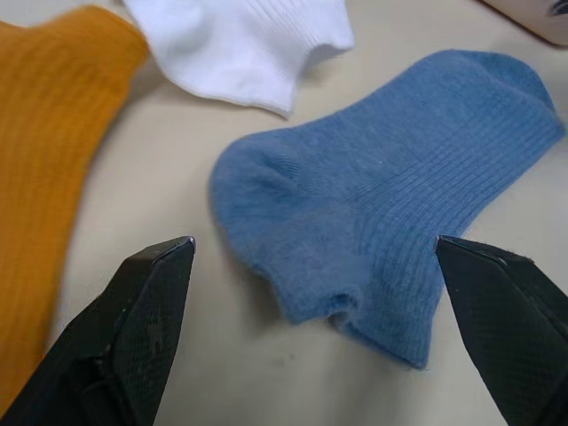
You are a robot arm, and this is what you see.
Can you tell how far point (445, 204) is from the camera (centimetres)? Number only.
14.6
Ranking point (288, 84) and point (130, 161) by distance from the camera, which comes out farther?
point (288, 84)
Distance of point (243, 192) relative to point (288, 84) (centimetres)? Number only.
6.7
